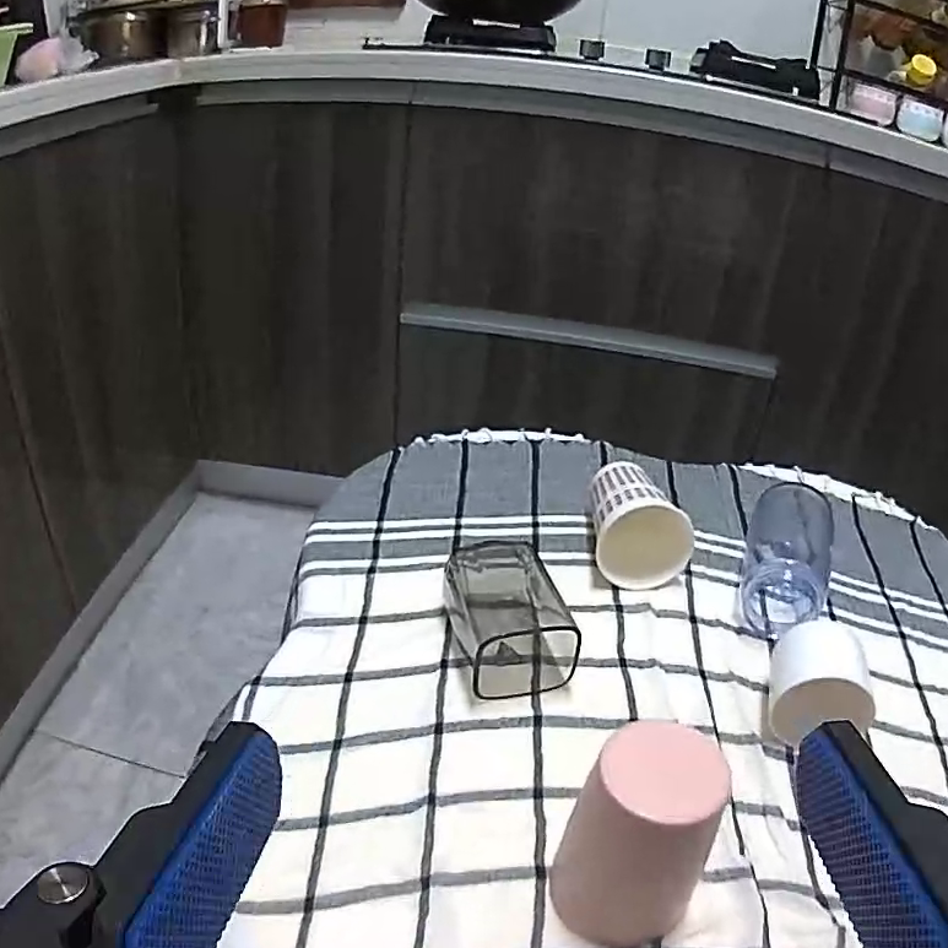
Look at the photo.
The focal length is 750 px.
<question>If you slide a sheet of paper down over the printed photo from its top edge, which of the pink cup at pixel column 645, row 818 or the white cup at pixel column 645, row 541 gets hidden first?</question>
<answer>the white cup</answer>
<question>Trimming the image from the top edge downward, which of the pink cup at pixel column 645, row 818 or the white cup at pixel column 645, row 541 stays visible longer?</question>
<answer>the pink cup</answer>
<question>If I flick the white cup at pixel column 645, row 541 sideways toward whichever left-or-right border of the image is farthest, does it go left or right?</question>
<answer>left</answer>
